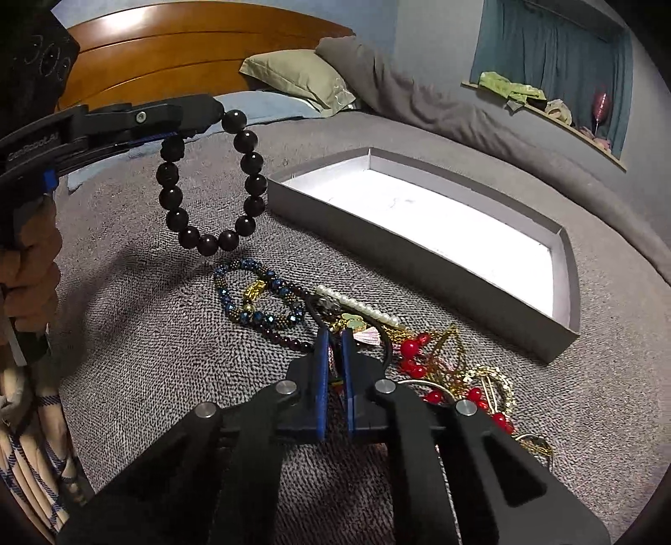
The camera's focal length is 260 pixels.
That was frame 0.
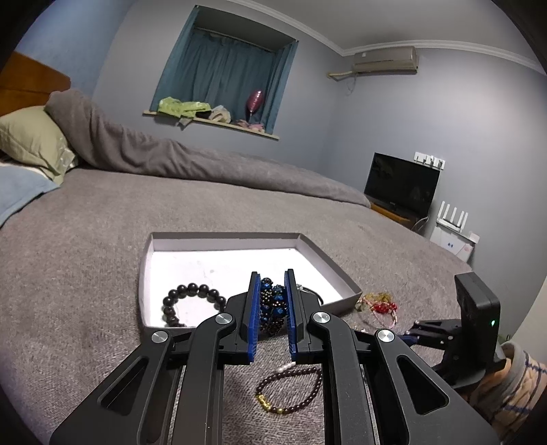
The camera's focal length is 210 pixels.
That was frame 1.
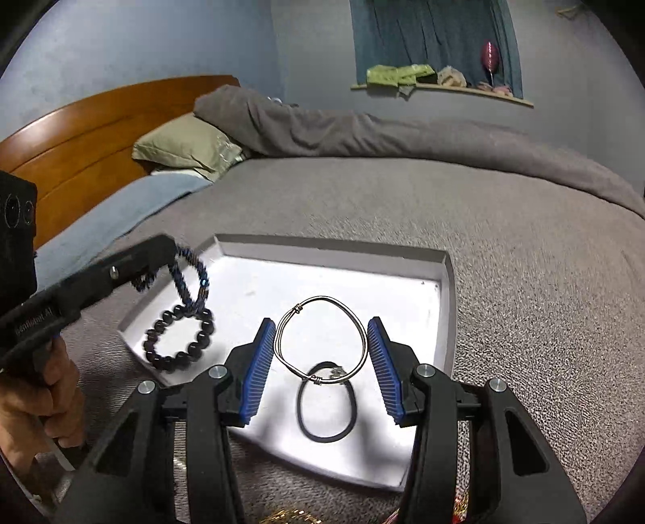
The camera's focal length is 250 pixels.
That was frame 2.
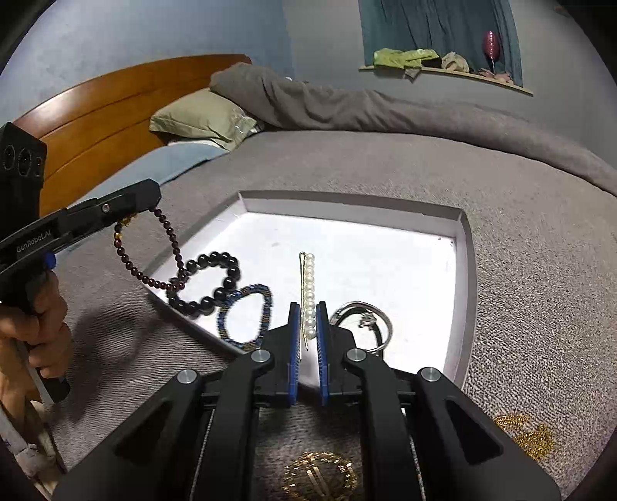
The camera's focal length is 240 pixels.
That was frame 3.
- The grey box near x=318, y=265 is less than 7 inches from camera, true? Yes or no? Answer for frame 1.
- no
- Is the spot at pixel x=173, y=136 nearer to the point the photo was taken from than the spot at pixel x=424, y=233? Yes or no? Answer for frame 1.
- no
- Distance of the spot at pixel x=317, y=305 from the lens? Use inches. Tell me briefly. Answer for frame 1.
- Depth: 3.6 inches.
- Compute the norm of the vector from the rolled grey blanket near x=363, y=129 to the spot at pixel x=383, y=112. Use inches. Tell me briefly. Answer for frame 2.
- About 57.5 inches apart.
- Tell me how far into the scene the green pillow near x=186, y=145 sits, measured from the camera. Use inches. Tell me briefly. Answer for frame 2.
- Roughly 30.5 inches.
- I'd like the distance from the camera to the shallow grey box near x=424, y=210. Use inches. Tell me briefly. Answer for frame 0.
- Estimated at 10.8 inches.
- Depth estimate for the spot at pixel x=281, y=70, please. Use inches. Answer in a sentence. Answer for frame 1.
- I'd estimate 86.3 inches.
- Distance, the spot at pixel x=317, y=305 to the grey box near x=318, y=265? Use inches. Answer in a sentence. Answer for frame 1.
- It's about 12.0 inches.
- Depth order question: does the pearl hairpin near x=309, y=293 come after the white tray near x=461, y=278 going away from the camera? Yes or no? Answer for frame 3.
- no
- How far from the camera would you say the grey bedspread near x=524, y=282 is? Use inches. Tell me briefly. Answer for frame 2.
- Looks like 7.9 inches.
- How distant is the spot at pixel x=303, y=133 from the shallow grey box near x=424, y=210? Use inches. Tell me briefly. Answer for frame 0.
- approx 15.5 inches
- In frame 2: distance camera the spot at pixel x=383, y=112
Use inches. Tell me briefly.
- 71.2 inches.
